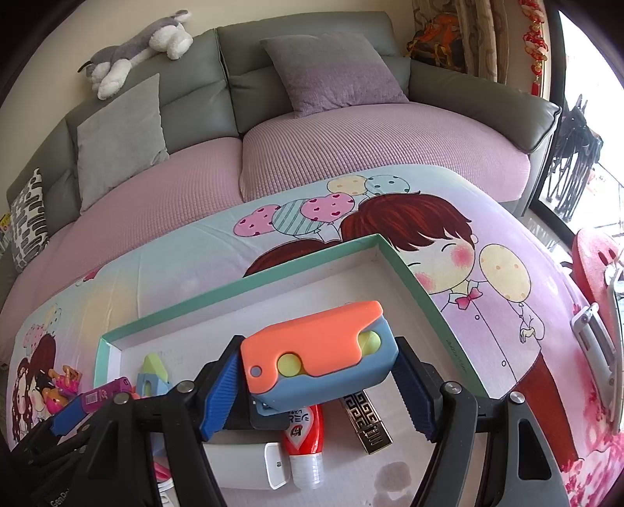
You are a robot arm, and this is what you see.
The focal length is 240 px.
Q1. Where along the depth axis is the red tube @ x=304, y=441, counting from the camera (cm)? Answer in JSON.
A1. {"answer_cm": 11.3}

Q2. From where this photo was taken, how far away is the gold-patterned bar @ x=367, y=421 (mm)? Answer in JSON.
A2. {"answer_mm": 115}

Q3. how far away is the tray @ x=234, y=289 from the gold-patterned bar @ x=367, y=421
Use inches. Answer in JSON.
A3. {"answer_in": 5.4}

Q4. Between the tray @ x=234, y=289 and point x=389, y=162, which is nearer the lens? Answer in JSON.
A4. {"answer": "tray @ x=234, y=289"}

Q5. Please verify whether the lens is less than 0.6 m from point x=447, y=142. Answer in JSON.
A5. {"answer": true}

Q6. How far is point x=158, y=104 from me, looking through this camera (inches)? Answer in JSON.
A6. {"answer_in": 21.0}

